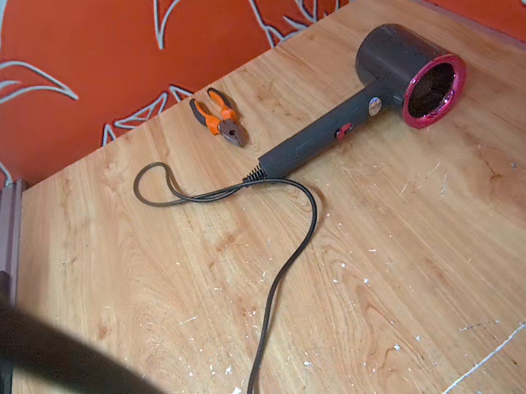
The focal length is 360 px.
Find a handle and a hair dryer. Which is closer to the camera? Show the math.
Handle: pixel (349, 115), depth: about 42.3 cm
Hair dryer: pixel (414, 77), depth: about 37.9 cm
Compare the depths: 37.9 < 42.3
Answer: hair dryer
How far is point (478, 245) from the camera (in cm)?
33.0
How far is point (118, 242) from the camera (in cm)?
48.3
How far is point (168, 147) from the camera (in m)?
0.568
